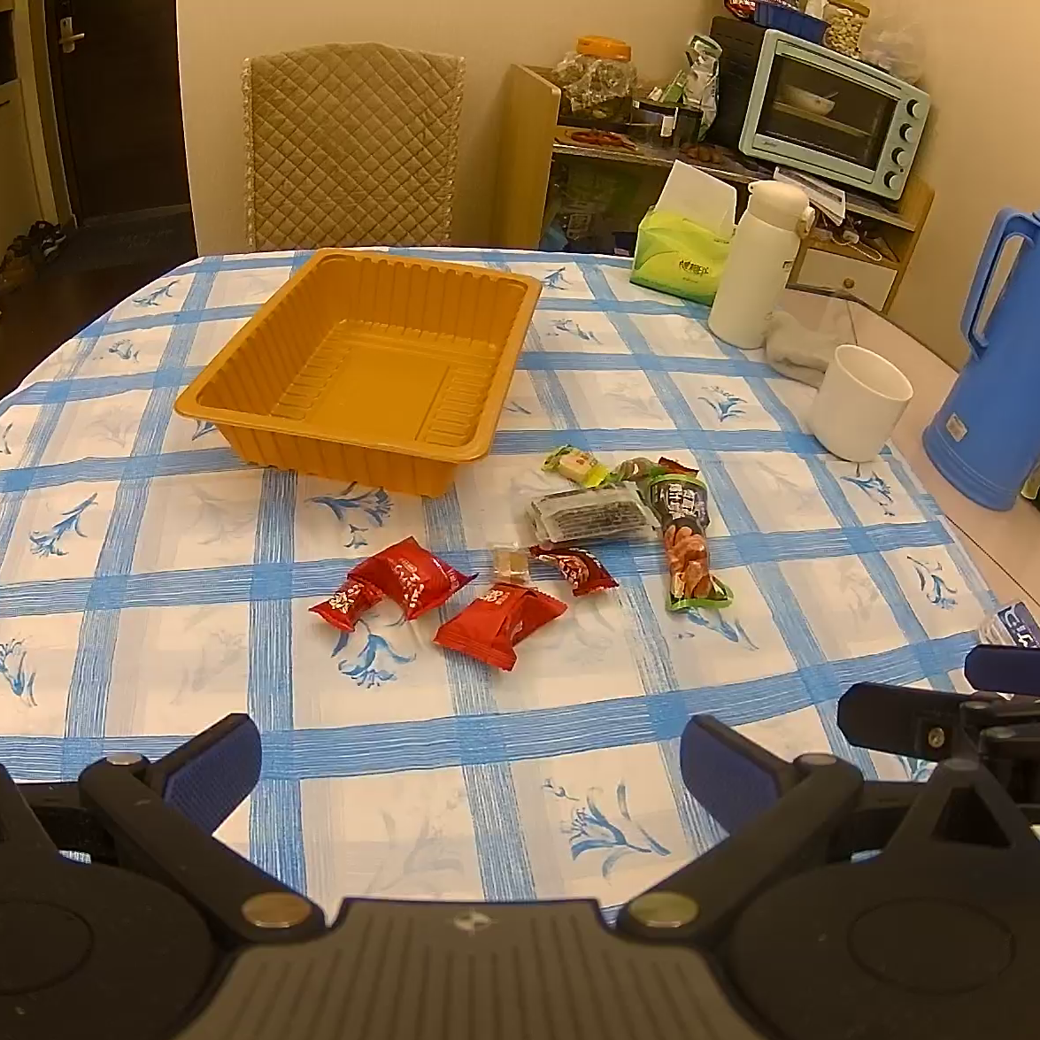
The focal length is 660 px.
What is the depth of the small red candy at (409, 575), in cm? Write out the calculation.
Actual span ≈ 4.8 cm
Edge pixels: (380, 552), (444, 602)
Span in pixels = √((444 - 380)² + (602 - 552)²) = 81 px
Distance from the camera = focal length × actual span / span in pixels = 660 × 4.8 / 81 = 39.1 cm
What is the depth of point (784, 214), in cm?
52.8
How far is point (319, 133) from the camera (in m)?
1.069
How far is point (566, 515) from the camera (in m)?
0.425
